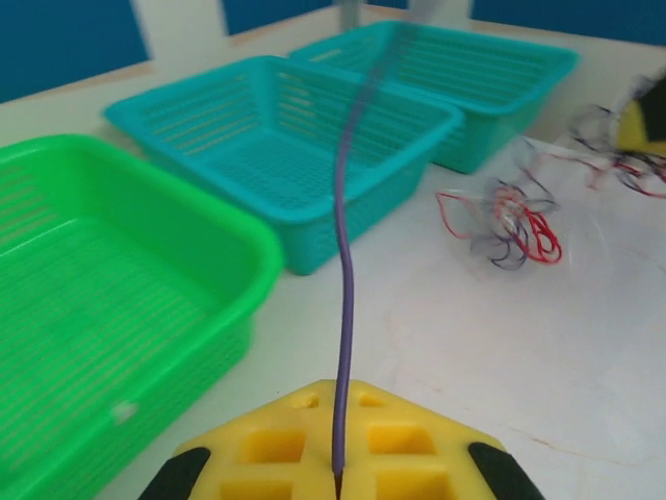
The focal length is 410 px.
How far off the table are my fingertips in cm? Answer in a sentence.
I'd estimate 20.1 cm.
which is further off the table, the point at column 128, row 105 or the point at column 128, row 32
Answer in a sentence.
It's the point at column 128, row 32.
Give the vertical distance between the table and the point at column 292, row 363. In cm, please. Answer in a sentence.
Its height is 0.0 cm.
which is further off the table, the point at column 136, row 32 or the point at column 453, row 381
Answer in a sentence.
The point at column 136, row 32 is higher.
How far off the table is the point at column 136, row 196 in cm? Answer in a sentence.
It's 6.9 cm up.
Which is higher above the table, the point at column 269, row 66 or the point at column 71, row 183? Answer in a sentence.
It's the point at column 269, row 66.
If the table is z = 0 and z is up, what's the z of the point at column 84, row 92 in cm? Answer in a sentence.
Its height is 11.1 cm.
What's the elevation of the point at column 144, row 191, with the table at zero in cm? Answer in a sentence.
Its height is 7.9 cm.
